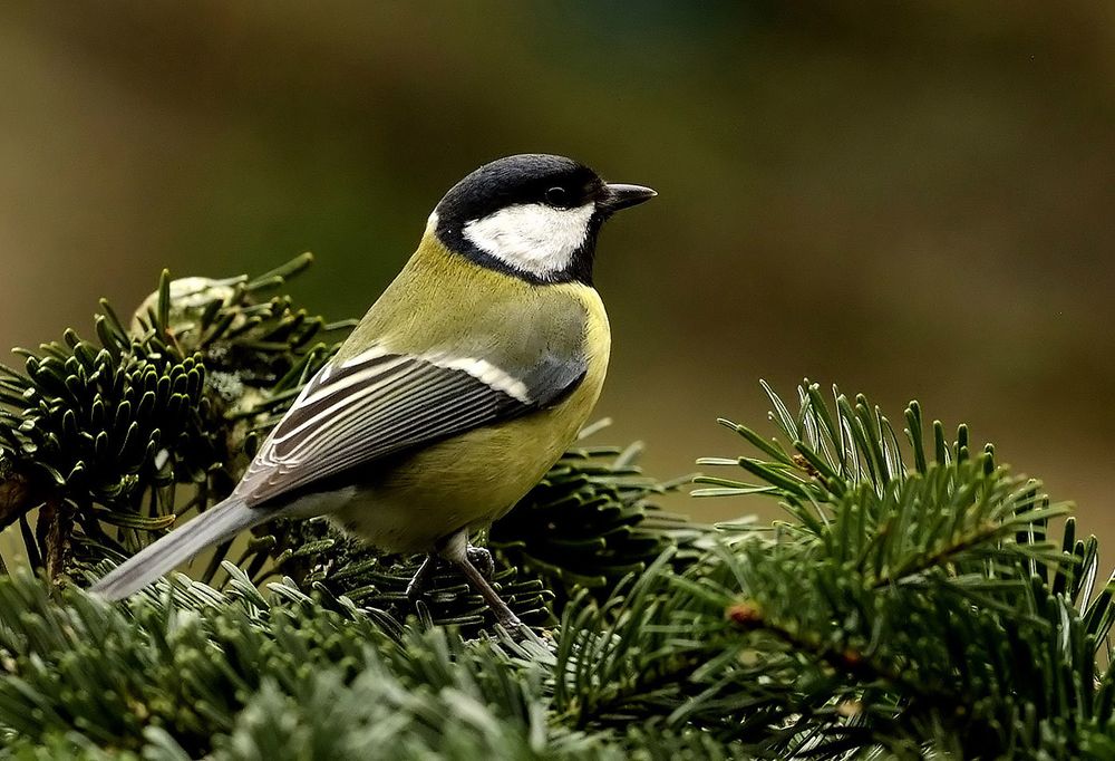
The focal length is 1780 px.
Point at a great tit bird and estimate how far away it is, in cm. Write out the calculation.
Position in the image: (440, 382)
Edges: (124, 596), (628, 185)
Size in pixels = √((628 − 124)² + (596 − 185)²) = 650 px
True size ≈ 12.5 cm
Depth = focal length × true size / size in pixels = 1780 × 12.5 / 650 = 34.2 cm
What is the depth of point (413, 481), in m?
0.328
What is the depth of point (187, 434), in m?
0.302
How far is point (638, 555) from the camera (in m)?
0.317
